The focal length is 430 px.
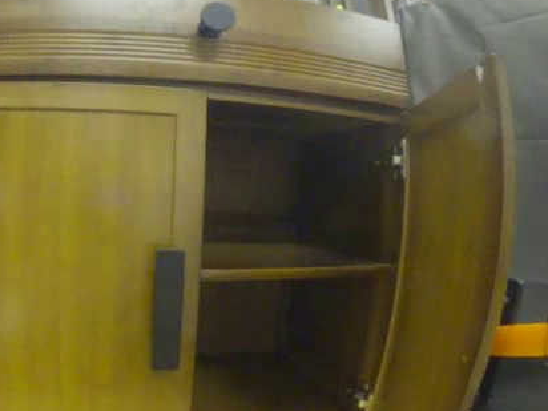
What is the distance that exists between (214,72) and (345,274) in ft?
1.098

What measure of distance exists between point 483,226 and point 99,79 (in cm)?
44.7

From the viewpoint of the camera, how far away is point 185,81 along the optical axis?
1.540 ft

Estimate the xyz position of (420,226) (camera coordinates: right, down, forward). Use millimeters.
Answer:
(194, 28, 533)

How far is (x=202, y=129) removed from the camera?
46.7cm

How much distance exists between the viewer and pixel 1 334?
0.384m

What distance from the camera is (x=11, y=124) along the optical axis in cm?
38.1

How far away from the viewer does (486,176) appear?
1.292 ft

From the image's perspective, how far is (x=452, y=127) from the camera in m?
0.454

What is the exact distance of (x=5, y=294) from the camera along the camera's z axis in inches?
15.17

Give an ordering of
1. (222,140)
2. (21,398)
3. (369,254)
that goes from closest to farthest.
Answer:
(21,398) → (369,254) → (222,140)

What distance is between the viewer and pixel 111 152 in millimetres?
427

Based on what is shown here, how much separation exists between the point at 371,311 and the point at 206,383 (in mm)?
353

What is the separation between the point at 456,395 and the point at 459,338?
0.230 ft

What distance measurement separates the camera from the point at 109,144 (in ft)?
1.396

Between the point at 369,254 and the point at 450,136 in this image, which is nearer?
the point at 450,136

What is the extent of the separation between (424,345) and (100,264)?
0.407 meters

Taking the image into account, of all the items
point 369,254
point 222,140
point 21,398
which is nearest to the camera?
point 21,398

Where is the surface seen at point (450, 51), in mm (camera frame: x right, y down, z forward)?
(670, -605, 1348)

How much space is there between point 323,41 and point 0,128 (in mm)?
422

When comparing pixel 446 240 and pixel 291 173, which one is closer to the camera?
pixel 446 240

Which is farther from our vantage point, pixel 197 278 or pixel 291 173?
pixel 291 173

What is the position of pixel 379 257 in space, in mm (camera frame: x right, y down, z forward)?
(160, 83, 617)
